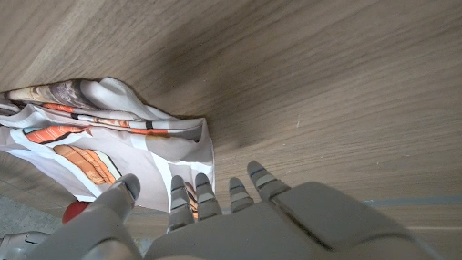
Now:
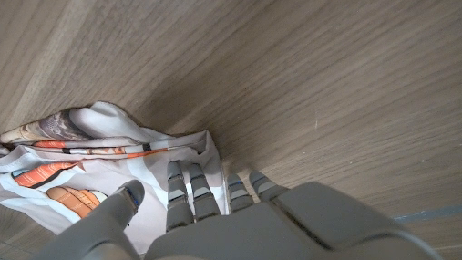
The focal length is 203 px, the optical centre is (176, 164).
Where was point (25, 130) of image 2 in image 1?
[35, 92]
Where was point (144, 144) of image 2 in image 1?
[147, 121]
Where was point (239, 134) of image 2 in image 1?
[231, 122]
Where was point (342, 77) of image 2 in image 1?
[324, 90]
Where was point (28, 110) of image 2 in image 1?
[39, 74]
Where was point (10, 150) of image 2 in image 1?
[20, 107]
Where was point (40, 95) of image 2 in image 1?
[52, 63]
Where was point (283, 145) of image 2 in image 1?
[268, 136]
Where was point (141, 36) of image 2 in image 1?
[154, 28]
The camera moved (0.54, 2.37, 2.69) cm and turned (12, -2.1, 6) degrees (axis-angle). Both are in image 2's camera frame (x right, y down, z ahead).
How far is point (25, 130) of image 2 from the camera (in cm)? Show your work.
Match in image 1: (35, 92)
Lens distortion: small, but non-square pixels can throw off triangulation
Depth ≈ 20.4 cm
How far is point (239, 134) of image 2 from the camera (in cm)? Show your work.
Match in image 1: (231, 122)
Lens distortion: small
With the camera's turn undone = (231, 122) rotated by (-12, 2.1, -6) degrees = (235, 159)
Parallax in y = 159 − 134 = 25 px
Pixels from centre = 159 − 164 = -5 px
Depth = (focal length × move down − pixels from centre × move ahead) / parallax = (203 × 2.37 − (-5) × 2.69) / 25 = (481.11 − (-13.45)) / 25 = 494.56 / 25 = 19.8 cm
